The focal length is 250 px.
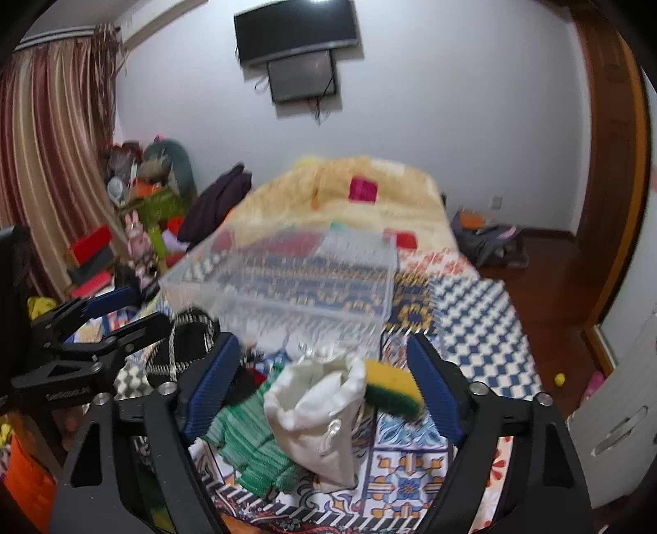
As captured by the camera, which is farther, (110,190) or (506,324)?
(110,190)

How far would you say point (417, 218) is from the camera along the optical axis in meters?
0.688

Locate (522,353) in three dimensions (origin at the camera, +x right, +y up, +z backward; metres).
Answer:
(0.240, -0.097, -0.222)

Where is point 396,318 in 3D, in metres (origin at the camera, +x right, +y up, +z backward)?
(0.091, -0.056, -0.295)

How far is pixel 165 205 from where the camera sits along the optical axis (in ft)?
4.946

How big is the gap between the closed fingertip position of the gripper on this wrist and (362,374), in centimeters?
5.4

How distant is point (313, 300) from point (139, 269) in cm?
105.9

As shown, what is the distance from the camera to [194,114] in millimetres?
1409

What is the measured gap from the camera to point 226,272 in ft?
1.253

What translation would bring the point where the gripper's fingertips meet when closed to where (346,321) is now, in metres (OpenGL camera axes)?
(0.020, -0.004, -0.080)

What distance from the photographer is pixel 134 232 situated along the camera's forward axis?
973 millimetres

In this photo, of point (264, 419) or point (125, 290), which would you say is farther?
point (125, 290)

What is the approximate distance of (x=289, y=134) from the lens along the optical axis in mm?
1450

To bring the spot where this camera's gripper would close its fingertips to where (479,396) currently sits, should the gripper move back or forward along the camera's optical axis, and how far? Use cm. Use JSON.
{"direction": "back", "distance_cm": 6.6}

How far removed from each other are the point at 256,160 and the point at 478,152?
1.489m

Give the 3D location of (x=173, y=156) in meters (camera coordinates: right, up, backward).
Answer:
(-1.083, 0.851, -1.493)

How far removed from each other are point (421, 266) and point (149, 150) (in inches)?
82.98

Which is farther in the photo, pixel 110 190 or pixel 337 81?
pixel 110 190

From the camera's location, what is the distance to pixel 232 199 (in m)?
0.929

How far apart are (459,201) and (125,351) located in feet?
5.956

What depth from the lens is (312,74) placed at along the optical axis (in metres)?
1.135

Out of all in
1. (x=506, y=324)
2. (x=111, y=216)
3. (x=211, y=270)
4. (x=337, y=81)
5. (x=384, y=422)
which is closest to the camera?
(x=384, y=422)

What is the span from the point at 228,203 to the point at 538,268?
1.773m

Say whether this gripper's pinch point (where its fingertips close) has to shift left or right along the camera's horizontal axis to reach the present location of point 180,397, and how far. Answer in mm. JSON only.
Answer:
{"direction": "left", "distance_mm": 47}

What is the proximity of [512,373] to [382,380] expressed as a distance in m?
0.163

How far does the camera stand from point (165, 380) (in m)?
0.189

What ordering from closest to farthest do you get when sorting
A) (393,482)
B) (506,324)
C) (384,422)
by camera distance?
(393,482) → (384,422) → (506,324)
